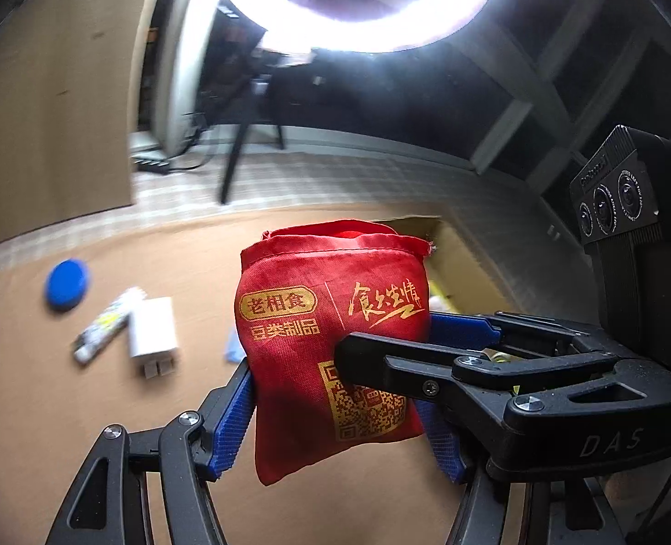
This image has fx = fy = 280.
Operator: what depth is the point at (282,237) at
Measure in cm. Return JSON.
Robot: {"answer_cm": 12}
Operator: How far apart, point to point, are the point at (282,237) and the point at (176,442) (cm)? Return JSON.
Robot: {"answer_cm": 9}
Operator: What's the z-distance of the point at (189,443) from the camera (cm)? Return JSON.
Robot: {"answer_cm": 6}
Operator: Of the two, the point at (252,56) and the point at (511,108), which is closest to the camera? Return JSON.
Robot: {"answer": "point at (252,56)"}
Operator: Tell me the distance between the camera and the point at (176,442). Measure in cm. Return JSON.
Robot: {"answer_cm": 6}
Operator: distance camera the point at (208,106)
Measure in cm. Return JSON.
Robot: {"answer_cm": 30}
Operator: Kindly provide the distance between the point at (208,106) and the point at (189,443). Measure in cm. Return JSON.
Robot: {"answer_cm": 38}
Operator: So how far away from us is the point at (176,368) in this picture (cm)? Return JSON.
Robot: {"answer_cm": 19}
